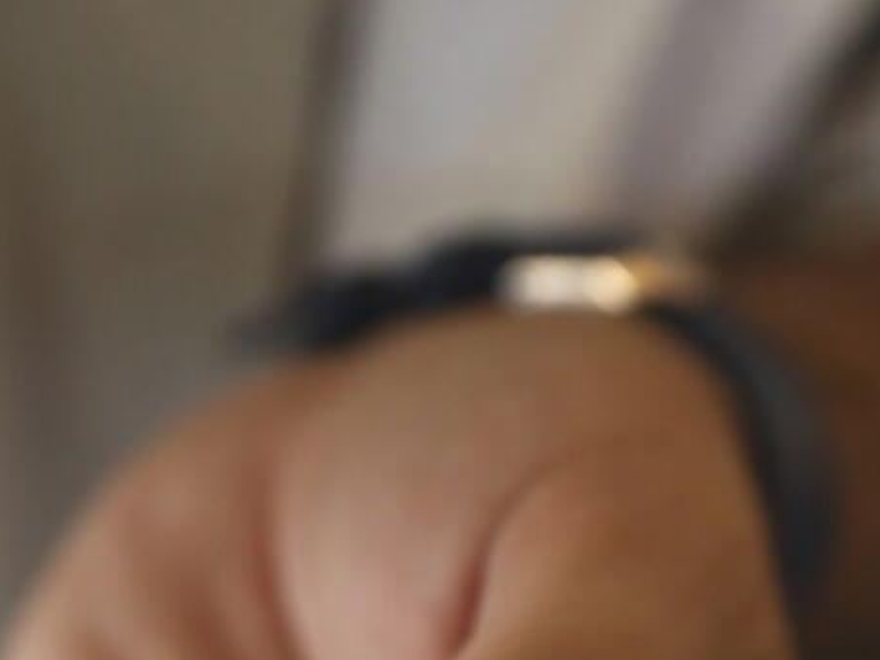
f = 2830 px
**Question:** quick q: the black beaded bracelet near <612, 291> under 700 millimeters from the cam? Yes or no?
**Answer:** yes

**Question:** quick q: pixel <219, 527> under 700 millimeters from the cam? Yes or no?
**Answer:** yes

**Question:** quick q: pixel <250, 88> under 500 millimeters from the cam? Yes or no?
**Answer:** yes

